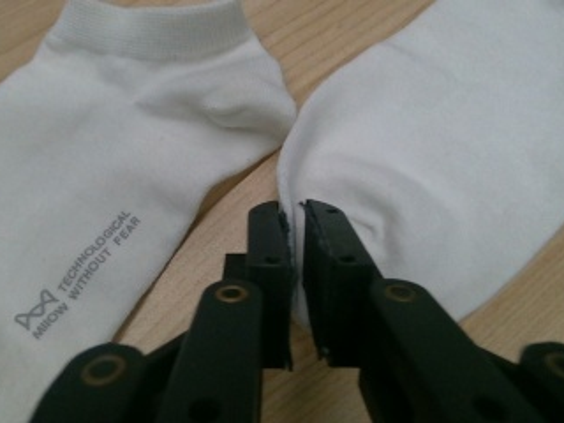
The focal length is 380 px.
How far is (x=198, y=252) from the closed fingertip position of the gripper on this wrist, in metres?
0.027

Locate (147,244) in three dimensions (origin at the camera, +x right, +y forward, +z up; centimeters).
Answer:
(-4.2, 11.5, -1.0)

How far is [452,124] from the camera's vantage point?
0.412 feet

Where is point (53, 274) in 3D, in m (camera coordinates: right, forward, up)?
(-0.070, 0.111, -0.019)

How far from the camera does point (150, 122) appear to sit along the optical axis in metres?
0.128

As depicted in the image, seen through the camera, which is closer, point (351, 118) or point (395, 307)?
point (395, 307)

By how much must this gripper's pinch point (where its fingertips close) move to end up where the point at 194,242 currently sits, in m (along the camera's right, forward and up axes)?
(-0.028, 0.003, -0.002)

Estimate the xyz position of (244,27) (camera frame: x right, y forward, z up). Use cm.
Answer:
(-1.4, 14.2, 6.9)

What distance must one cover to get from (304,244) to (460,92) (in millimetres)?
80

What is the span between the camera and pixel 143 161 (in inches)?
4.87

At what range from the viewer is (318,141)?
118 mm

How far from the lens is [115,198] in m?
0.119

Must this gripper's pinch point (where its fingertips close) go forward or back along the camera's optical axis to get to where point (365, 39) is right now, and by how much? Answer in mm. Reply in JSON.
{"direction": "forward", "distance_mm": 26}

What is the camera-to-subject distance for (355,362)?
3.12 inches

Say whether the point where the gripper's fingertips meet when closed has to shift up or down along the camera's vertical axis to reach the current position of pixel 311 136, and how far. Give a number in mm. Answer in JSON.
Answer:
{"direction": "up", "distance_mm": 30}

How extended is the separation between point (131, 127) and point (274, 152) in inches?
2.00

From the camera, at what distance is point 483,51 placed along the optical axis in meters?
0.138

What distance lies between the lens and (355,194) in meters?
0.111

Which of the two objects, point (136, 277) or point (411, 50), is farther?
point (411, 50)

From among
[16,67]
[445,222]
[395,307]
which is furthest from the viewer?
[16,67]

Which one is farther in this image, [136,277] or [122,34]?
[122,34]

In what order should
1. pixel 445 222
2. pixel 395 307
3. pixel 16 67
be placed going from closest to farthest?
pixel 395 307, pixel 445 222, pixel 16 67

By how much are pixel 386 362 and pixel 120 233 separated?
0.285 feet

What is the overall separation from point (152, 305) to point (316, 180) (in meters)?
0.061

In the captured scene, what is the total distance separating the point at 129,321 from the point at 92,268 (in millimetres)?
20

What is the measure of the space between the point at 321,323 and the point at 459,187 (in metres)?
0.064

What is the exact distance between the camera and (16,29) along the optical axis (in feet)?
0.449
